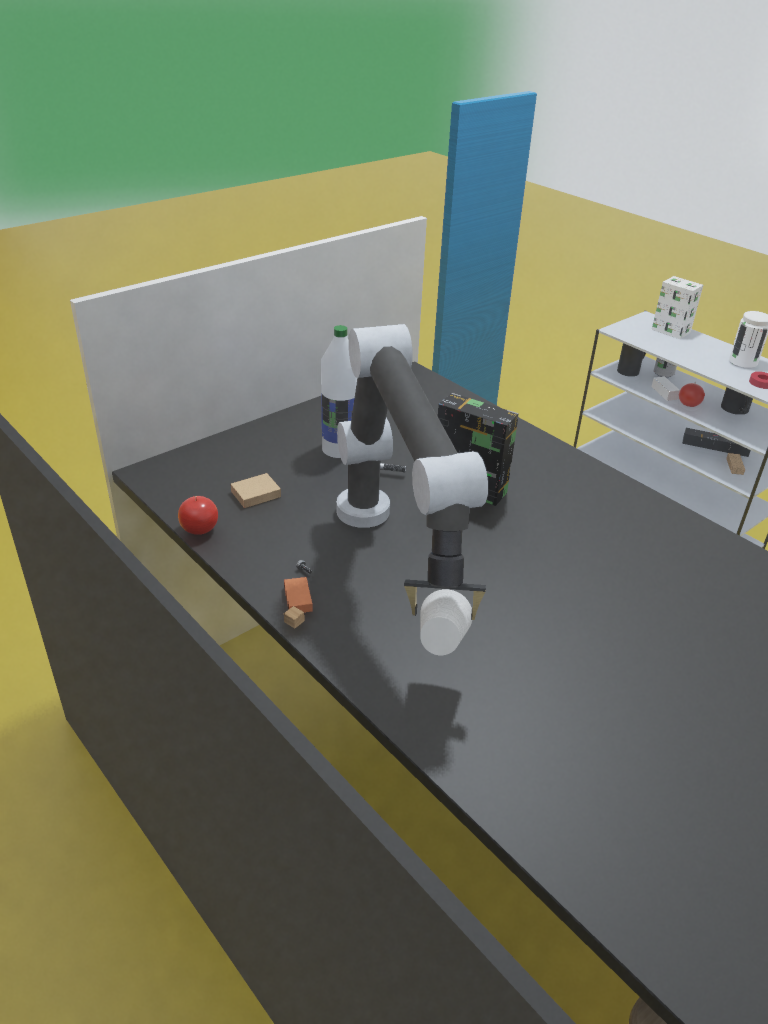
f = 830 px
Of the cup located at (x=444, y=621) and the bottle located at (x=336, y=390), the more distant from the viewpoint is the bottle.
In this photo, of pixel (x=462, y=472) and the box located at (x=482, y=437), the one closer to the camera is pixel (x=462, y=472).
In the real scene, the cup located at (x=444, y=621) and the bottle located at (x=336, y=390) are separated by 0.76 m, point to point.
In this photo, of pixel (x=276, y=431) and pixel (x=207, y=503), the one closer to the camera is pixel (x=207, y=503).
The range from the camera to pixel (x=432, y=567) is 1.31 m.
